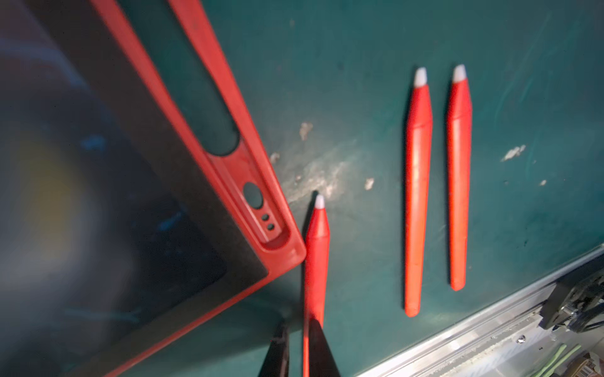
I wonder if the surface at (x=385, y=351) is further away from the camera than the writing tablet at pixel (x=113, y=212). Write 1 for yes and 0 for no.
1
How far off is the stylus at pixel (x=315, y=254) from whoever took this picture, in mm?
About 75 mm.
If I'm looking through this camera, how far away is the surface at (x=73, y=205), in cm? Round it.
Looks like 5 cm.
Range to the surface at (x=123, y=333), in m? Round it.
The camera is 0.07 m from the surface at (x=123, y=333).
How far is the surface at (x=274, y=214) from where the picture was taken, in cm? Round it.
Roughly 6 cm.
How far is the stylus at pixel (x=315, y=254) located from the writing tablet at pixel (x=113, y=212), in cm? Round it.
~6 cm
